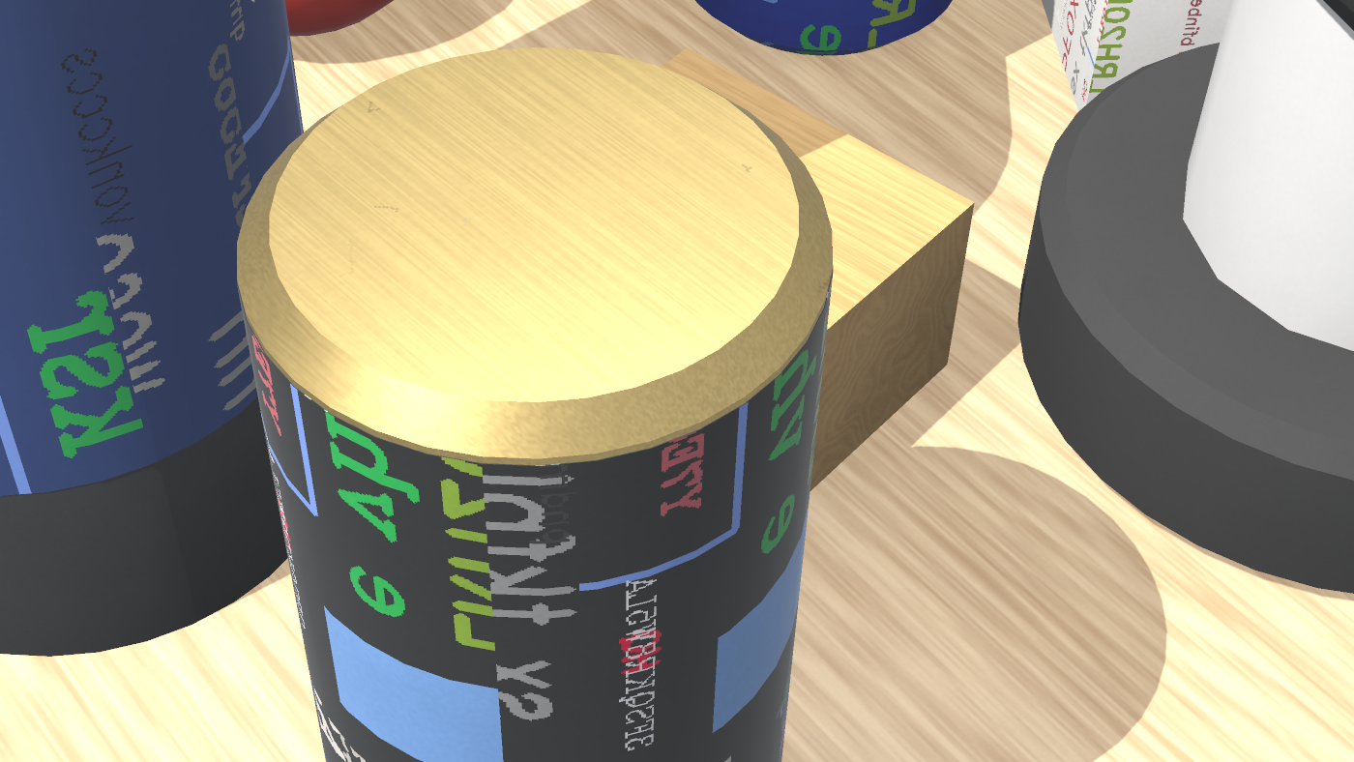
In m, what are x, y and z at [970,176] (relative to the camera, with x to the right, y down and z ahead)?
(0.060, -0.042, 0.417)

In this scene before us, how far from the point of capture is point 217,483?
1.045 ft

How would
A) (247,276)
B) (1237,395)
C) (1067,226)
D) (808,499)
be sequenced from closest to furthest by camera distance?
(247,276), (808,499), (1237,395), (1067,226)

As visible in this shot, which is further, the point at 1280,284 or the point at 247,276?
the point at 1280,284

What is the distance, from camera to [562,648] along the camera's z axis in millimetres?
228

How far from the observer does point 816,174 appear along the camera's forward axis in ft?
1.165

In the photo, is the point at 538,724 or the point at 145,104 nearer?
the point at 538,724

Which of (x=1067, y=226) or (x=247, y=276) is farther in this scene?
(x=1067, y=226)

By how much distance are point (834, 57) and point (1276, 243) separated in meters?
0.137

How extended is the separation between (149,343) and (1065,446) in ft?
0.538

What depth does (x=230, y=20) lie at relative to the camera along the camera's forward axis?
274mm

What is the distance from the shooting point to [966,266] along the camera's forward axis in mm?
399

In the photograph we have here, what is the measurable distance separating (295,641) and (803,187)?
0.471 feet

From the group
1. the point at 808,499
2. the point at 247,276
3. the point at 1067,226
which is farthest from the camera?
the point at 1067,226

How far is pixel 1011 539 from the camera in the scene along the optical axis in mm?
352

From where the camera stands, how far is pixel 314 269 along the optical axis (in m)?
0.217

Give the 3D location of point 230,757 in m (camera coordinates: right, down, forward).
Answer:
(-0.069, 0.058, 0.318)

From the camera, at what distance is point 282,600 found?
0.339 meters

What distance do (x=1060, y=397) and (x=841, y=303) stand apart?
2.01 inches

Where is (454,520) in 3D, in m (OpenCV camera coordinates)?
(-0.023, 0.015, 0.213)

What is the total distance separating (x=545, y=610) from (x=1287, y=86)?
0.158 meters

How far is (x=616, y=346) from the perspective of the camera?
8.29 inches
